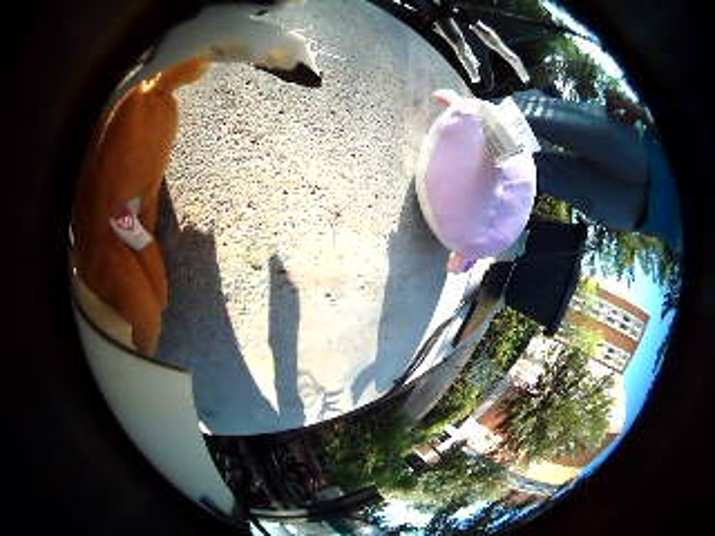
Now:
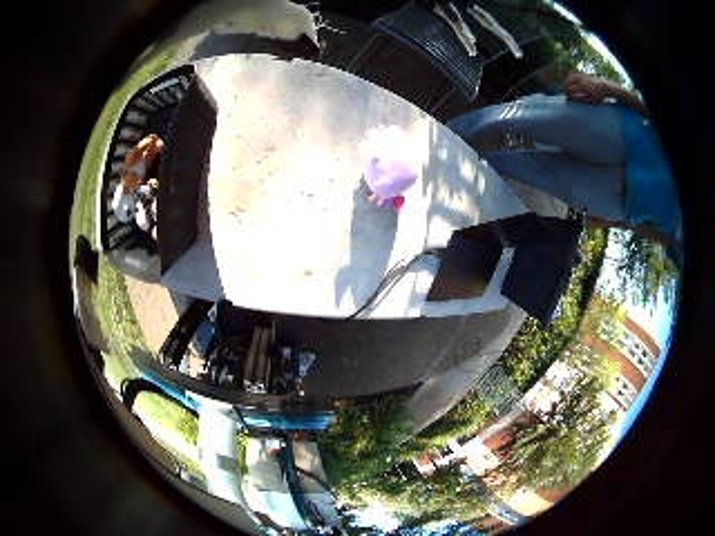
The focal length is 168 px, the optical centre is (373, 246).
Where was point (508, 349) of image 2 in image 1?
[487, 334]
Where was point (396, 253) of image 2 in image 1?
[436, 317]
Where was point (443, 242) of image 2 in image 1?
[478, 278]
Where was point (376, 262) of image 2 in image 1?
[411, 340]
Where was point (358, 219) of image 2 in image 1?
[393, 293]
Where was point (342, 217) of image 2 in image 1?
[365, 300]
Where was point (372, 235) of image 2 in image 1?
[411, 309]
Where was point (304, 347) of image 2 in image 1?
hidden
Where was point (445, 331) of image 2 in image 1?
hidden
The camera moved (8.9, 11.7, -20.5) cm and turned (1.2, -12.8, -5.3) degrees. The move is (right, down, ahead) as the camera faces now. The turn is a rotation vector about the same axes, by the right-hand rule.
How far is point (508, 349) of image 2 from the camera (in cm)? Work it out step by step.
Same point in image 1: (487, 334)
Lens distortion: too large to triangulate
Depth: about 285.3 cm
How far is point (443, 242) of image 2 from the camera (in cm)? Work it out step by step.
Same point in image 1: (478, 278)
Lens distortion: too large to triangulate
Depth: about 48.3 cm
